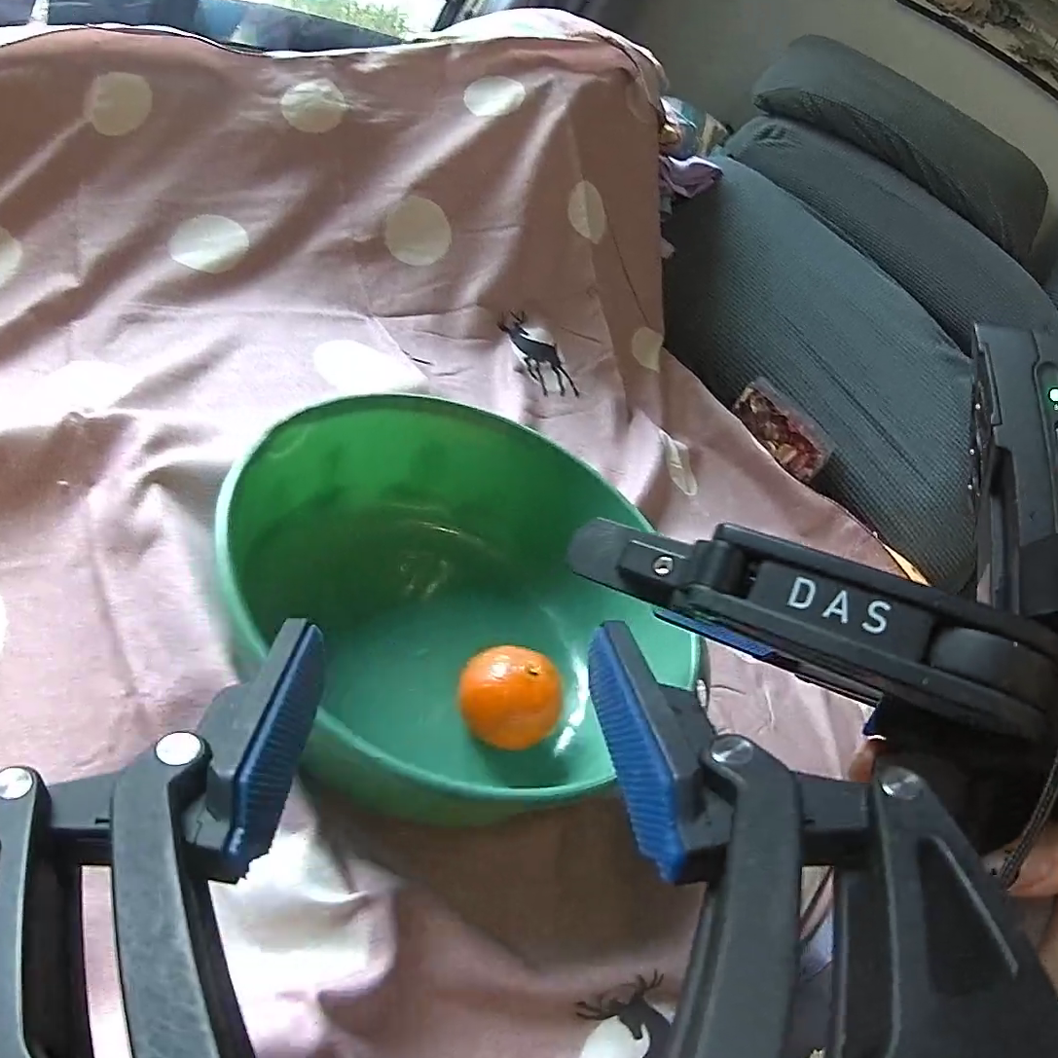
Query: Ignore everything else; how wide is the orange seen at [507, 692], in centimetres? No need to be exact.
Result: 4 cm
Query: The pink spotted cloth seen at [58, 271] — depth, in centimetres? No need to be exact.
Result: 34 cm
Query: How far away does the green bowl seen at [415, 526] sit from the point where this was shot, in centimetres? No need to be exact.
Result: 32 cm
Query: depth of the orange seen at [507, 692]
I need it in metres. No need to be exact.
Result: 0.23 m
